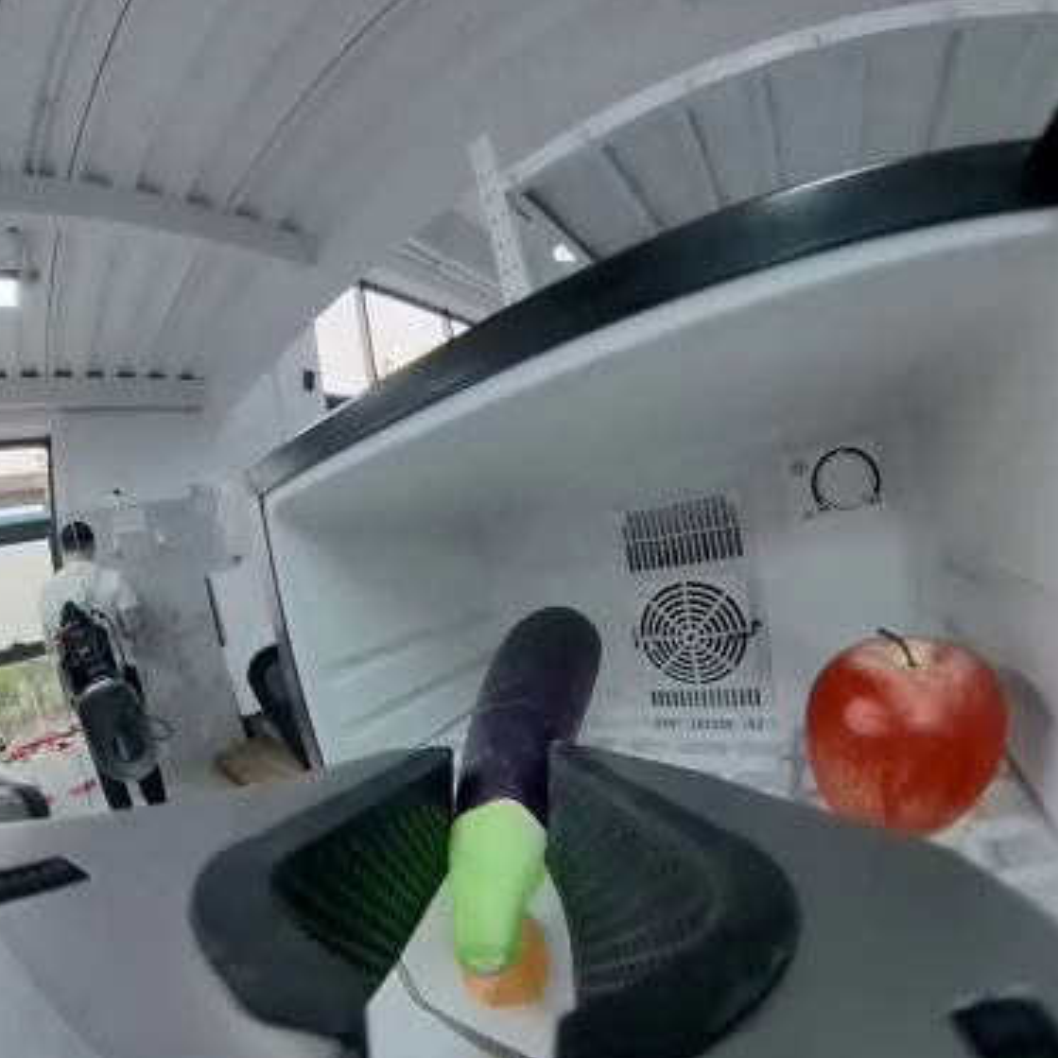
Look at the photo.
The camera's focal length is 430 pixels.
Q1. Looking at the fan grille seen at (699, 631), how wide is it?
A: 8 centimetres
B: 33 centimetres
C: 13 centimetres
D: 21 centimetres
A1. A

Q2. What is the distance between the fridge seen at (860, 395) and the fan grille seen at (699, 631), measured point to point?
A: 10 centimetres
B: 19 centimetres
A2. B

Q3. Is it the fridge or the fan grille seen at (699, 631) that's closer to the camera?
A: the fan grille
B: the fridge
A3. B

